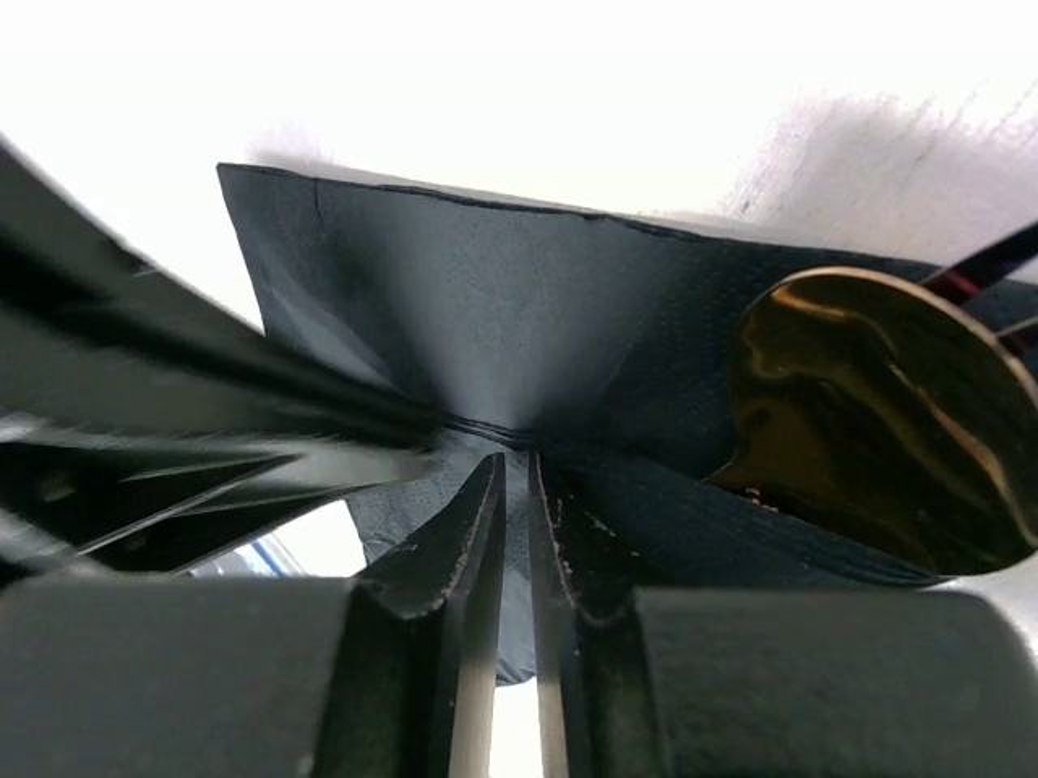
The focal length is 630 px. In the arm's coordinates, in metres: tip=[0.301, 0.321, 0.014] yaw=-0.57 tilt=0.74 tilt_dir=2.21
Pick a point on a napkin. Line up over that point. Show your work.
Napkin: at (488, 310)
Going straight down, the gripper lands at: (539, 440)
Error right in the image ~ -0.019 m
Error up in the image ~ 0.028 m
Image right, in the arm's axes = (cos(yaw), sin(yaw)) = (cos(-0.57), sin(-0.57)) = (0.842, -0.540)
Image up, in the arm's axes = (-sin(yaw), cos(yaw)) = (0.540, 0.842)
Move = error right * image right + error up * image up = -0.019 * (0.842, -0.540) + 0.028 * (0.540, 0.842) = (-0.001, 0.034) m
Goal = tip + move = (0.301, 0.321) + (-0.001, 0.034) = (0.300, 0.355) m
Length of the move = sqrt((-0.001)**2 + 0.034**2) = 0.034 m
Already lined up (within 0.02 m)? 0.034 >= 0.02, so no
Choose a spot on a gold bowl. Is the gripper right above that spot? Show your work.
Gold bowl: at (876, 422)
Going straight down, the gripper lands at: (539, 440)
Error right in the image ~ 0.066 m
Error up in the image ~ 0.041 m
Image right, in the arm's axes = (cos(yaw), sin(yaw)) = (cos(-0.57), sin(-0.57)) = (0.842, -0.540)
Image up, in the arm's axes = (-sin(yaw), cos(yaw)) = (0.540, 0.842)
Move = error right * image right + error up * image up = 0.066 * (0.842, -0.540) + 0.041 * (0.540, 0.842) = (0.078, -0.001) m
Goal = tip + move = (0.301, 0.321) + (0.078, -0.001) = (0.379, 0.320) m
Length of the move = sqrt(0.078**2 + (-0.001)**2) = 0.078 m
Lined up (within 0.02 m)? 0.078 >= 0.02, so no
